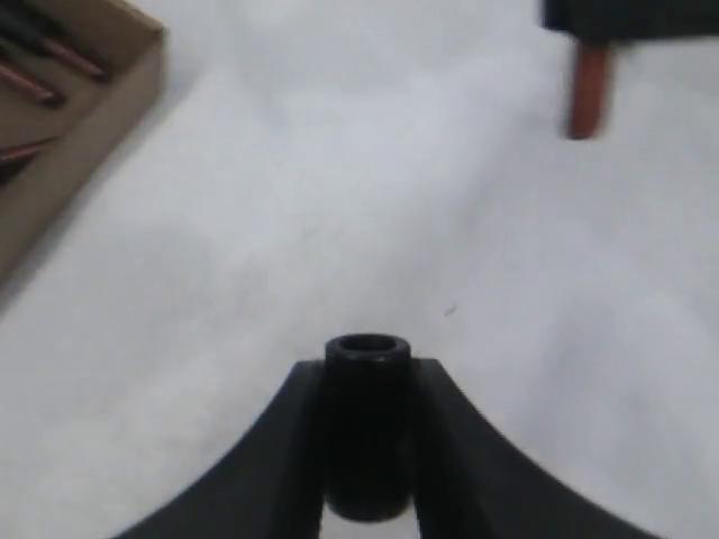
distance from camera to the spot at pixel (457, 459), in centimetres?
7.8 cm

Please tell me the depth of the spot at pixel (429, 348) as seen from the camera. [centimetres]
31.2 cm

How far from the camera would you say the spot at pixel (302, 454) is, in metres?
0.083 m

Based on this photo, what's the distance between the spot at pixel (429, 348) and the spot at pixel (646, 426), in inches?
6.0 in

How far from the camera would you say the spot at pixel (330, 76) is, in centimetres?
34.6 cm

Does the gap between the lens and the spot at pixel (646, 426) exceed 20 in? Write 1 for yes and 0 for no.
0

